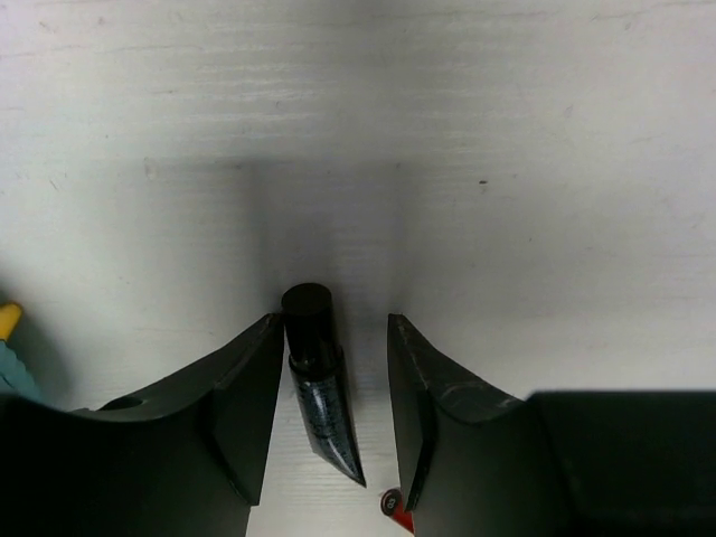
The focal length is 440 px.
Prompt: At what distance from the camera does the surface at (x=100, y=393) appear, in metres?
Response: About 0.171 metres

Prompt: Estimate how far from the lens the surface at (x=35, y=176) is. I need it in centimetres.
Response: About 11.7 centimetres

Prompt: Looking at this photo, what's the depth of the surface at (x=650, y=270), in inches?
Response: About 5.3 inches

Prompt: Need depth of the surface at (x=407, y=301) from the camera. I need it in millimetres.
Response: About 143 millimetres

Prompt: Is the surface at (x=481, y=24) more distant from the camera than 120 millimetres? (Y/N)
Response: N

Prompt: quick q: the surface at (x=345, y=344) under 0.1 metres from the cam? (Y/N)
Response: N

